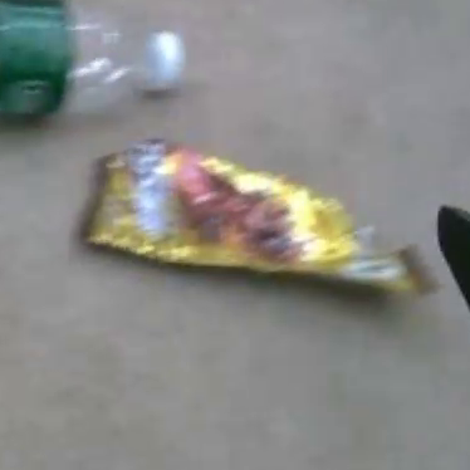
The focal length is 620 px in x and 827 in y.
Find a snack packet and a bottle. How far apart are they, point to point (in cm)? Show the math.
Snack packet: at (169, 204), depth ≈ 37.9 cm
Bottle: at (21, 57), depth ≈ 37.7 cm
Offset across the image ≈ 11.2 cm
Depth offset = 37.9 - 37.7 = 0.2 cm
Straight-line distance = sqrt(offset across the image^2 + depth offset^2) = sqrt(11.2^2 + 0.2^2) = 11.2 cm
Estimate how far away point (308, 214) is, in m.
0.390
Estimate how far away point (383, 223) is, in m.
0.433
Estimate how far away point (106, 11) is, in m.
0.524
